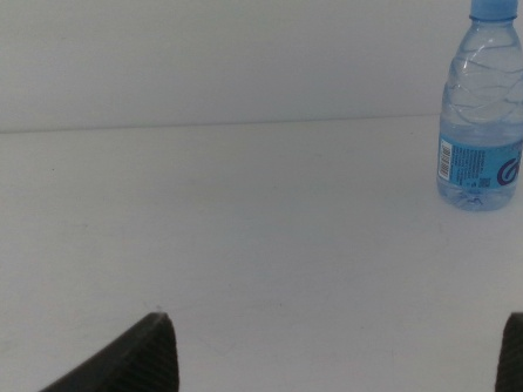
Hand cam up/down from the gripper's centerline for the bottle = Up
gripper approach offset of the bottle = 30.0 centimetres
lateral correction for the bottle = Right
